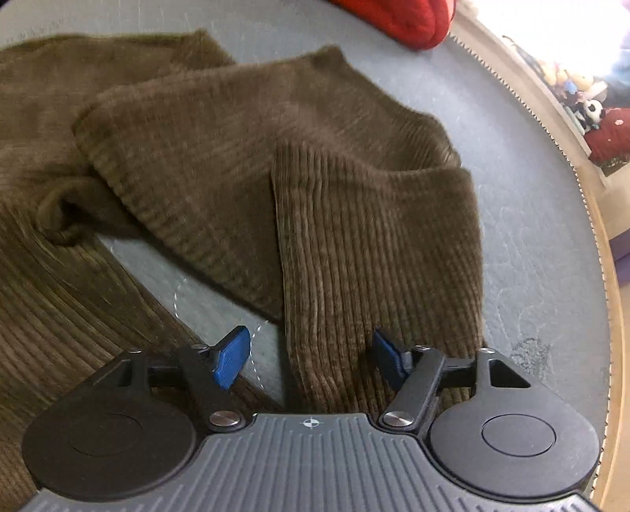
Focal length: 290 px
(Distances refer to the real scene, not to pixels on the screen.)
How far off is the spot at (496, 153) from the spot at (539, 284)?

271 mm

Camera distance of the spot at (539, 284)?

It's about 355 mm away.

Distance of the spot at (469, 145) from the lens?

Roughly 422 mm from the viewpoint.

